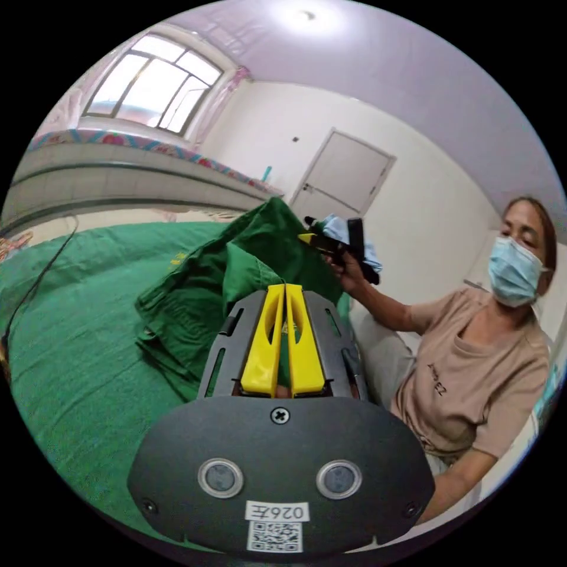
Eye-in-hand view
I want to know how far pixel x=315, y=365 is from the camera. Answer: Depth: 6.9 cm.
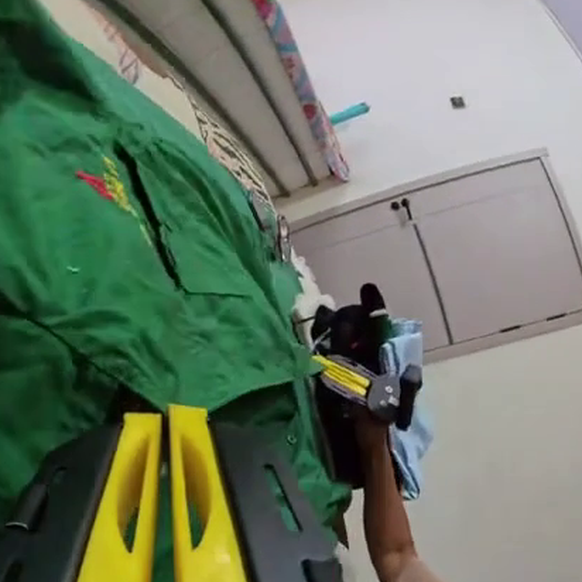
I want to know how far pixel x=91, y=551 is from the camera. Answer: Depth: 5.7 cm.
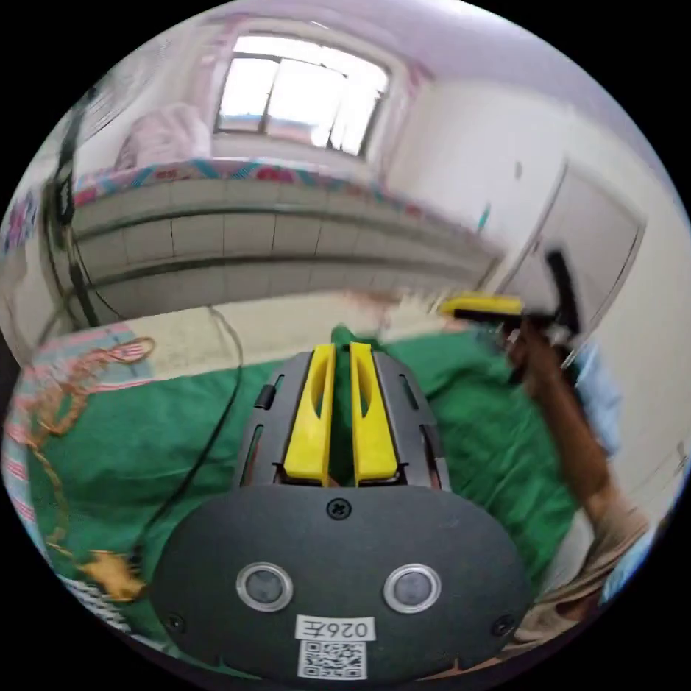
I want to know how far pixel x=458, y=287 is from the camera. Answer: Depth: 189.7 cm.
